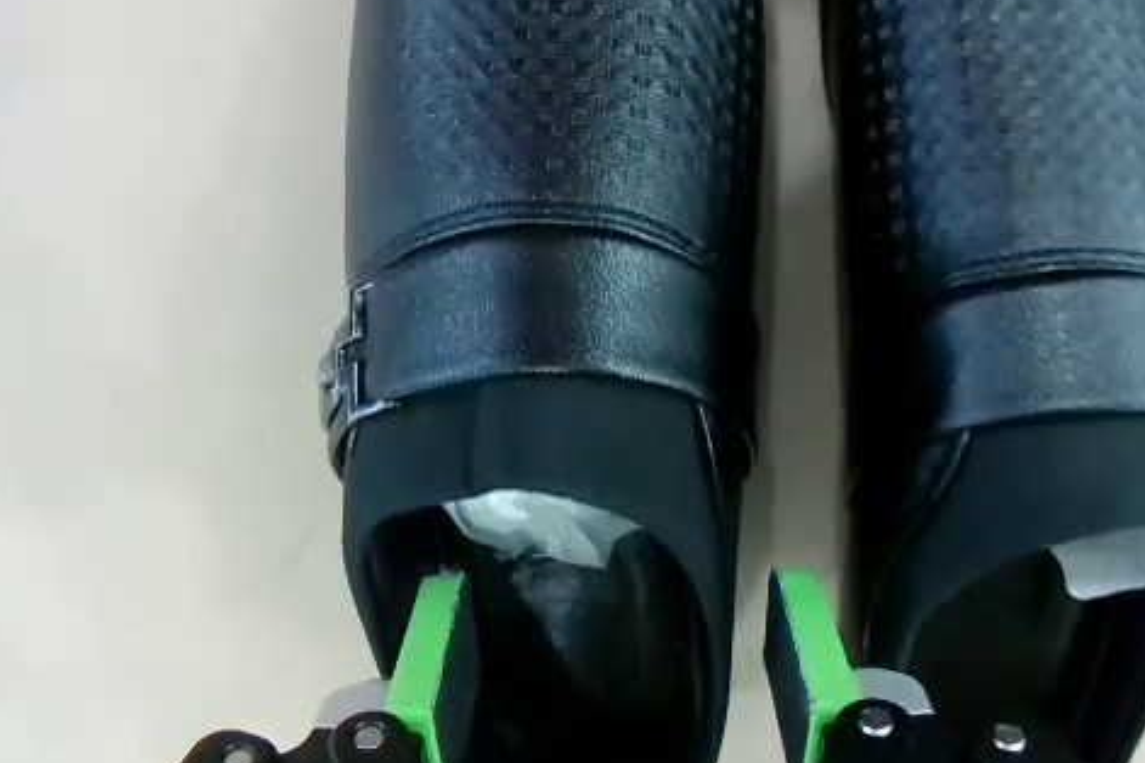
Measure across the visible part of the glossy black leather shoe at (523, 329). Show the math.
True size ≈ 6.7 cm
Endpoints: (345, 325), (756, 335)
Apparent size = sqrt((756 - 345)^2 + (335 - 325)^2) = 411 px
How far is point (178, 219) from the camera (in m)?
0.216
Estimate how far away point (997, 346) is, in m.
0.125
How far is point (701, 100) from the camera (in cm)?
14.1
